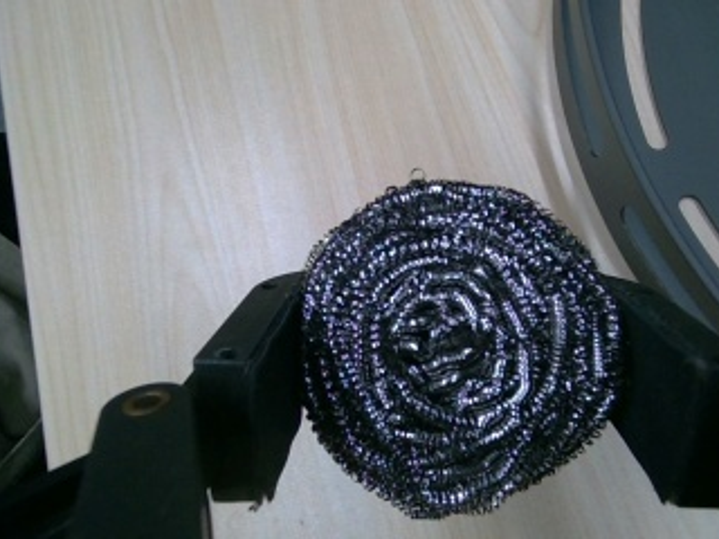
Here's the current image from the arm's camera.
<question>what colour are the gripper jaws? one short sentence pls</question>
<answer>The gripper jaws are black.</answer>
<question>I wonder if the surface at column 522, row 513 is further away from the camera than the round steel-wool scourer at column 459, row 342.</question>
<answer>yes</answer>
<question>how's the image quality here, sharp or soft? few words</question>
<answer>Somewhat soft and grainy</answer>
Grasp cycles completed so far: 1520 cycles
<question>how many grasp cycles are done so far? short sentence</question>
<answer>1520 grasp cycles are done so far.</answer>
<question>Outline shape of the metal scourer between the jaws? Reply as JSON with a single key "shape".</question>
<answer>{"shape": "round"}</answer>
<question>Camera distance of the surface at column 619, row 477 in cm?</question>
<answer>around 16.1cm</answer>
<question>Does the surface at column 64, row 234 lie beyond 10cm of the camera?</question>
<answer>yes</answer>
